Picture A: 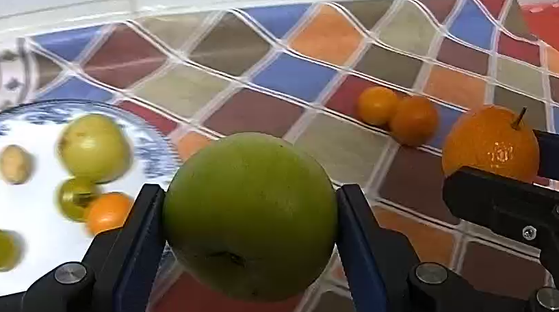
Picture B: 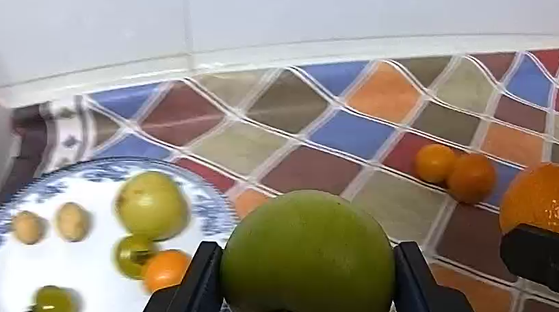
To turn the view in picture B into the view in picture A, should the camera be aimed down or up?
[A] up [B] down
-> B
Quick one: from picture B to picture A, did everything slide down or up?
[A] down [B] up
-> B
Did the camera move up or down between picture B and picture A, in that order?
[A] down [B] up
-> A
